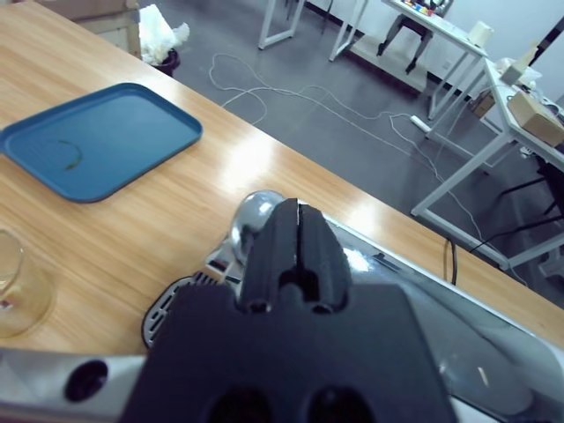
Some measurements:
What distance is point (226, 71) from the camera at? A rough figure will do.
205 centimeters
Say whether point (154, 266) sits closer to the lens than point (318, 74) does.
yes
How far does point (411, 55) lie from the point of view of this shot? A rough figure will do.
332 centimeters
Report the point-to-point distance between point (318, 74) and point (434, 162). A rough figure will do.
141 centimeters
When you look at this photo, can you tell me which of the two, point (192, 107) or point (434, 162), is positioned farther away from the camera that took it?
point (434, 162)
